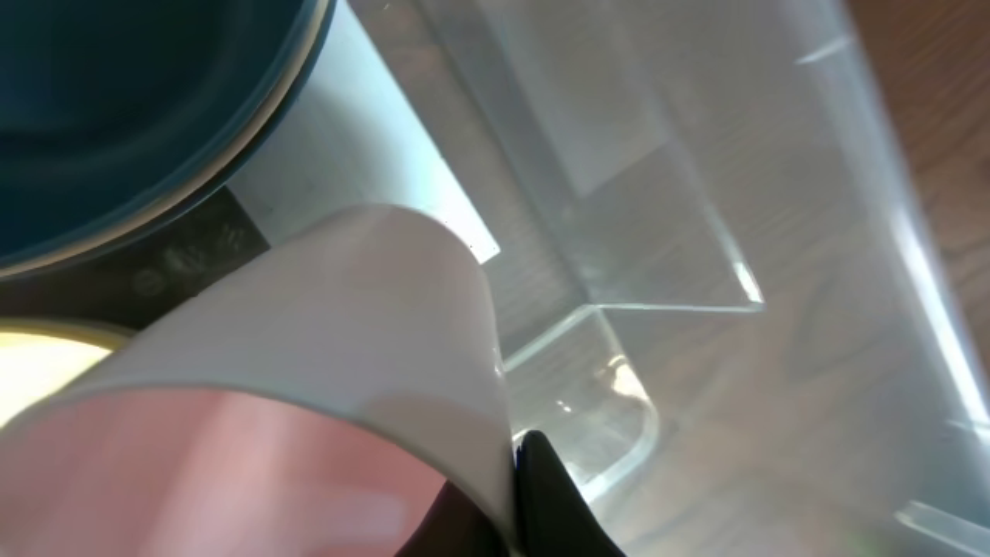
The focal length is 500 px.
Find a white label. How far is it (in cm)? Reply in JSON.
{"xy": [395, 147], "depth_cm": 19.3}
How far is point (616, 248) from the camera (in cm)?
22.7
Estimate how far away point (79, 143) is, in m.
0.139
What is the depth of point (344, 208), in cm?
18.1
